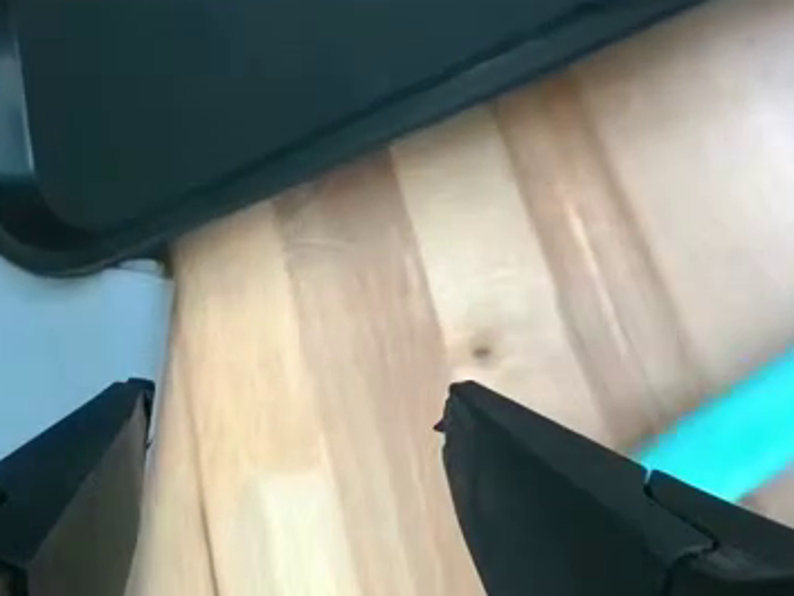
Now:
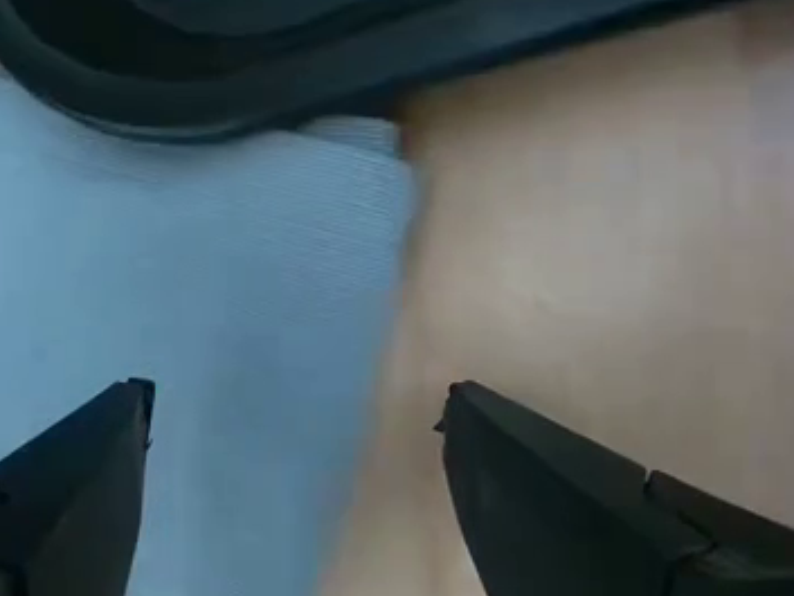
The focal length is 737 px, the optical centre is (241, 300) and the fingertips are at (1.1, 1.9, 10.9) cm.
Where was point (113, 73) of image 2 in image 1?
[46, 247]
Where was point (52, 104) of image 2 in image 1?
[19, 266]
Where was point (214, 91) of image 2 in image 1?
[90, 252]
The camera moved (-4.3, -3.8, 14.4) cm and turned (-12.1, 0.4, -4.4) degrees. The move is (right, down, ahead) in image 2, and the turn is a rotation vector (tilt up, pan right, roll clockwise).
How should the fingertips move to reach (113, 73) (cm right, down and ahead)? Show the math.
Same point in image 1: (46, 247)
Lens distortion: too large to triangulate
Depth by eye: about 14.0 cm
Right of the camera = (x - centre x) * depth / focal length = (113 - 241) * 14.0 / 737 = -2.4 cm
Down from the camera = (y - centre y) * depth / focal length = (73 - 300) * 14.0 / 737 = -4.3 cm
Offset = (right, down, depth) - fingertips = (-2.4, -4.3, 14.0) - (1.1, 1.9, 10.9) = (-3.5, -6.2, 3.1) cm
Is that point where the fingertips would close? no
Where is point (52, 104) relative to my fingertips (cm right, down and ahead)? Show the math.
Same point in image 1: (19, 266)
Lens distortion: too large to triangulate
Depth by eye: about 14.9 cm
Right of the camera = (x - centre x) * depth / focal length = (52 - 241) * 14.9 / 737 = -3.8 cm
Down from the camera = (y - centre y) * depth / focal length = (104 - 300) * 14.9 / 737 = -4.0 cm
Offset = (right, down, depth) - fingertips = (-3.8, -4.0, 14.9) - (1.1, 1.9, 10.9) = (-4.9, -5.9, 4.0) cm
Is that point where the fingertips would close? no
